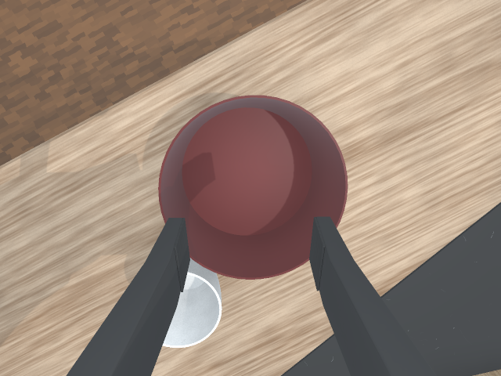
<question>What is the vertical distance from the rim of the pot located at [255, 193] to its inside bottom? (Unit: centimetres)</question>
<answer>5.4</answer>
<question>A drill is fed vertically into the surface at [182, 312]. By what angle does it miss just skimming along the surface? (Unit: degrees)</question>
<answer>12</answer>
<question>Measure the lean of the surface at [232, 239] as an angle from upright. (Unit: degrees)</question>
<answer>7</answer>
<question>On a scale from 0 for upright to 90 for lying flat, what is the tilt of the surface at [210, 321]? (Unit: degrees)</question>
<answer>2</answer>
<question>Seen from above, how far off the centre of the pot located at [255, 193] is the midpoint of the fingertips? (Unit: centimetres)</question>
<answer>0.8</answer>
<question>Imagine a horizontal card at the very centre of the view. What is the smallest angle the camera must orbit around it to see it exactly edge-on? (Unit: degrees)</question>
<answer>75</answer>
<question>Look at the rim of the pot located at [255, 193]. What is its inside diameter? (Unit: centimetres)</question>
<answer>10.3</answer>
